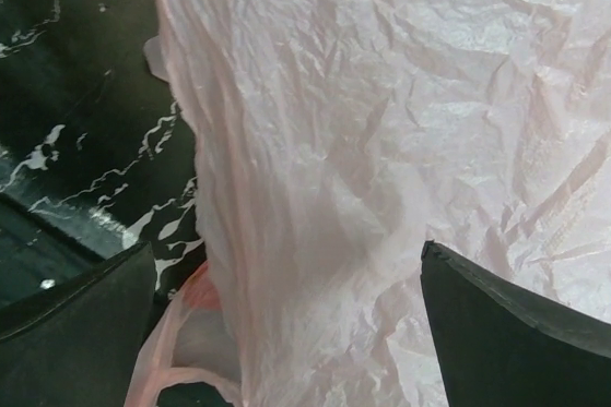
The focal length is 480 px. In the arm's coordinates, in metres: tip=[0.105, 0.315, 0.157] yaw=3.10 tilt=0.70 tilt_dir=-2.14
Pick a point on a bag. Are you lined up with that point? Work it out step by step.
Bag: at (467, 87)
Spot straight below the gripper: (280, 248)
Offset right in the image ≈ 0.051 m
Offset up in the image ≈ 0.051 m
Image right, in the arm's axes = (cos(yaw), sin(yaw)) = (cos(3.10), sin(3.10)) = (-0.999, 0.042)
Image up, in the arm's axes = (-sin(yaw), cos(yaw)) = (-0.042, -0.999)
Move = offset right × image right + offset up × image up = 0.051 × (-0.999, 0.042) + 0.051 × (-0.042, -0.999) = (-0.053, -0.049) m
New position = tip + move = (0.105, 0.315) + (-0.053, -0.049) = (0.052, 0.266) m
Length of the move = √((-0.053)² + (-0.049)²) = 0.072 m
Lined up (within 0.02 m)? 0.072 ≥ 0.02, so no
